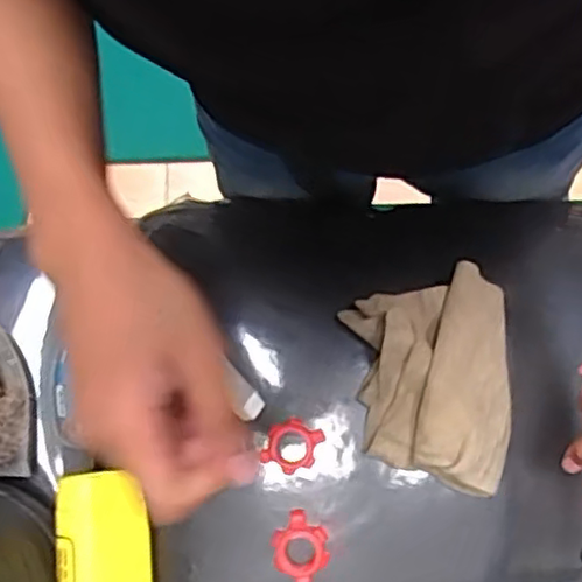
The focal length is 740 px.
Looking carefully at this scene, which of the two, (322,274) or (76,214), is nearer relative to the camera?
(76,214)

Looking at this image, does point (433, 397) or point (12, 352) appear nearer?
point (433, 397)

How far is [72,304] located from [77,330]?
0.51 inches

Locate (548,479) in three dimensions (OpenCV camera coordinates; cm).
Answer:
(20.8, 15.2, 59.4)

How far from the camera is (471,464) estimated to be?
0.540 metres

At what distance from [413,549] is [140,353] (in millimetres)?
472

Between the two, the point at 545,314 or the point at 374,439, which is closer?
the point at 374,439

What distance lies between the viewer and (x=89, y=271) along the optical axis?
0.310 metres

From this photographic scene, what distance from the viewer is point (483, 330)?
1.871 feet

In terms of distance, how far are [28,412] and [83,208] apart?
1.091ft

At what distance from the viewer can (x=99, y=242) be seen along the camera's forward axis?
313 millimetres

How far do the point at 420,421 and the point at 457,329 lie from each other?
0.075 metres

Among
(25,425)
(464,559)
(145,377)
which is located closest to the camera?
(145,377)

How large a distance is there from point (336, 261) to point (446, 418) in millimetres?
203

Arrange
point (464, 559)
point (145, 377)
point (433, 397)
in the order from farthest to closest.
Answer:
point (464, 559), point (433, 397), point (145, 377)

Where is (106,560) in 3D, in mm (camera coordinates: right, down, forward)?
(-132, 193, 544)

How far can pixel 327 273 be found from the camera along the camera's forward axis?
66.8 cm

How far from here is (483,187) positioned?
63.4 centimetres

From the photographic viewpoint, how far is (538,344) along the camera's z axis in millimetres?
626

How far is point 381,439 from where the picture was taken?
1.851ft

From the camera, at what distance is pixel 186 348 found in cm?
29.9

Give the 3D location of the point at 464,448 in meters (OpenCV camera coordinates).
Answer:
(0.126, 0.114, 0.536)

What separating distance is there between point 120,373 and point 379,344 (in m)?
0.311
